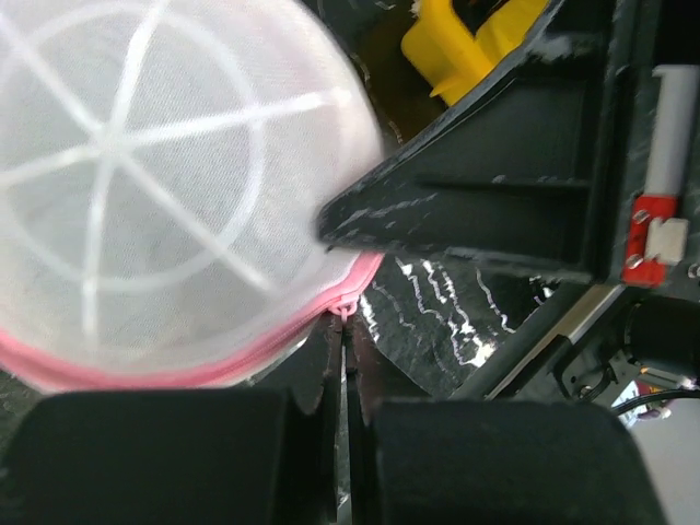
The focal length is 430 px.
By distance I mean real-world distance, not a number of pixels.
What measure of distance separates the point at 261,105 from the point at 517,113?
0.253 feet

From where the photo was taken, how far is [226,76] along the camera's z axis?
13.2 centimetres

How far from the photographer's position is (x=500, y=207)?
123mm

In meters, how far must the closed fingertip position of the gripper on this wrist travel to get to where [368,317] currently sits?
0.139

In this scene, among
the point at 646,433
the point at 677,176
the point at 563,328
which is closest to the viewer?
the point at 677,176

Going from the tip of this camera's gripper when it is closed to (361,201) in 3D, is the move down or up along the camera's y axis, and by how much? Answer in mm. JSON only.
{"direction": "up", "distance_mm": 40}

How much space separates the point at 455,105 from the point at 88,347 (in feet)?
0.443

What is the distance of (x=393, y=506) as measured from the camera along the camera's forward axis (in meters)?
0.029

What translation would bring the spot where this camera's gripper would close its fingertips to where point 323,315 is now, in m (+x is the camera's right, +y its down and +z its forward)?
(-0.007, -0.004, -0.012)

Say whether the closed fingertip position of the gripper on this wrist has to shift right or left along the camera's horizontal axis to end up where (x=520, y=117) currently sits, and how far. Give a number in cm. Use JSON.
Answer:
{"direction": "right", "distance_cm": 5.0}

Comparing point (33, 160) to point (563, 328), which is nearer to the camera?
point (33, 160)

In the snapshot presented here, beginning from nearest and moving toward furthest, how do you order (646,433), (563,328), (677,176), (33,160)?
(677,176) < (33,160) < (563,328) < (646,433)

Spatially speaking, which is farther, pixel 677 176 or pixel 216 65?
pixel 216 65

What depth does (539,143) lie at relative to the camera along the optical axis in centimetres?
11.9

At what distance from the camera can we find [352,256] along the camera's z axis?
14.3cm

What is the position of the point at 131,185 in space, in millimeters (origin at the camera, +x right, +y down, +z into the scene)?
(-67, -25, 129)

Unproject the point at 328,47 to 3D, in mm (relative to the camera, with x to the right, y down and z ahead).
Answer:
(-8, -72, 140)

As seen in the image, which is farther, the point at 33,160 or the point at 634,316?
the point at 634,316

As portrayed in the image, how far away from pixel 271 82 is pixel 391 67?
169mm

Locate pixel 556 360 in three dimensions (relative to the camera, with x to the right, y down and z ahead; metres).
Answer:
(0.172, 0.079, 0.357)

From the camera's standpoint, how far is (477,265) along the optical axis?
124 mm

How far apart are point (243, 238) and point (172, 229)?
0.022 m

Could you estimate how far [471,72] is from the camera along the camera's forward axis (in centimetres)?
23.5

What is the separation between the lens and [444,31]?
22.3 centimetres

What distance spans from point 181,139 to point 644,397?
431 mm

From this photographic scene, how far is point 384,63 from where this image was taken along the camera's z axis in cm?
27.7
